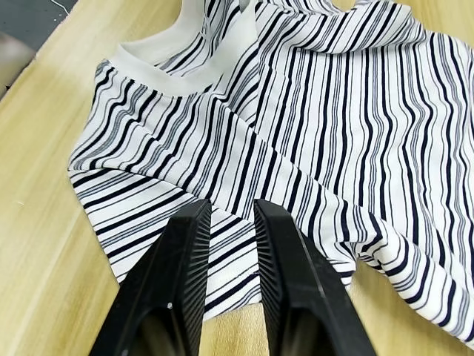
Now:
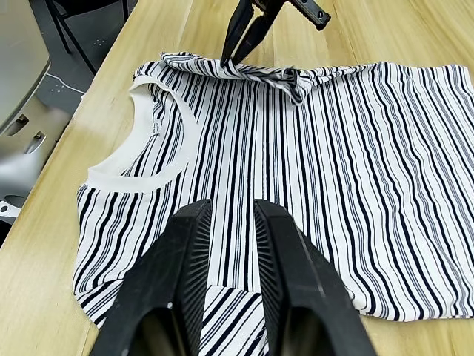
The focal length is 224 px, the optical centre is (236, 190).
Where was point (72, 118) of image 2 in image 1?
[34, 57]
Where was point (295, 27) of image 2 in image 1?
out of view
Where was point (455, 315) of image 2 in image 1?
out of view
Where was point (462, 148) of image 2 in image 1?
out of view
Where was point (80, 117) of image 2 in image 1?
[44, 56]
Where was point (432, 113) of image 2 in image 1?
out of view
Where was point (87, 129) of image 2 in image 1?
[49, 73]
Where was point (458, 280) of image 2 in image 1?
out of view
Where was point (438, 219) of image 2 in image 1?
out of view
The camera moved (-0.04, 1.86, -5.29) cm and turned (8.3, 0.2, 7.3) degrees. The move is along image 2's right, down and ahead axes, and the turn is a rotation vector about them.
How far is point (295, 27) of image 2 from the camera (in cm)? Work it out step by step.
Match in image 1: out of view, so can't triangulate
Depth: about 35.9 cm
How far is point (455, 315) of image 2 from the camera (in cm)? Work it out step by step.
Match in image 1: out of view, so can't triangulate
Depth: about 15.8 cm
